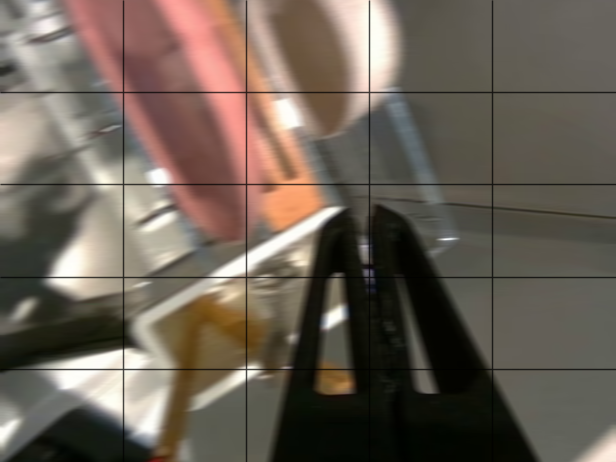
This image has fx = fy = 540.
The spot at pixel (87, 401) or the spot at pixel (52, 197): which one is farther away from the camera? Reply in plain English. The spot at pixel (52, 197) lies farther out.
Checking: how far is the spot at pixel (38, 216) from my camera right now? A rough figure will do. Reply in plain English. It's about 34 inches away.
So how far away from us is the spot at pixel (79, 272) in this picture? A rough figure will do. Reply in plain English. 35 inches from the camera.
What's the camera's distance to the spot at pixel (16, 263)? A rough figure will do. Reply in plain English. It's about 34 inches away.
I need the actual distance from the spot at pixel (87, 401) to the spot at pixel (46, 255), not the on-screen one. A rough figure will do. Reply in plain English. ~12 inches
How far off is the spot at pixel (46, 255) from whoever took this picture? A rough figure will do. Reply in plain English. It's about 35 inches away.
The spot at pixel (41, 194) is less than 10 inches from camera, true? No.
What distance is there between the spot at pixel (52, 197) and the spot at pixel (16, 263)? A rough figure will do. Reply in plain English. Somewhere around 5 inches.
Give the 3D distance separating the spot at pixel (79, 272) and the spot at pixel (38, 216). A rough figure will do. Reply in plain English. The distance is about 4 inches.
